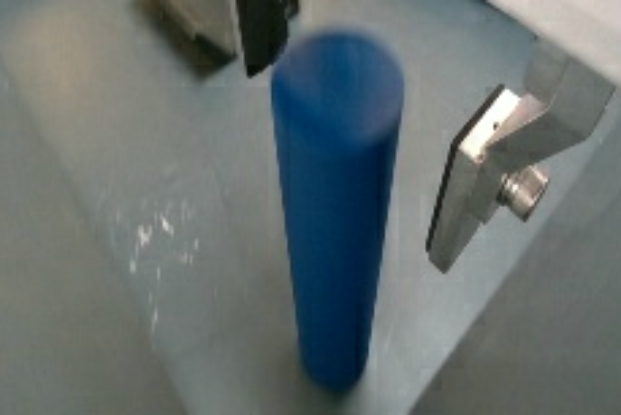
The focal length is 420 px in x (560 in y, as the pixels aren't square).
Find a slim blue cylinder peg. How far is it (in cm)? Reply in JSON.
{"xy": [337, 99], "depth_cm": 12.2}
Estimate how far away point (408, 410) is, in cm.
23.0
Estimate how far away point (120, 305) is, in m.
0.242
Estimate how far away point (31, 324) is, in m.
0.203
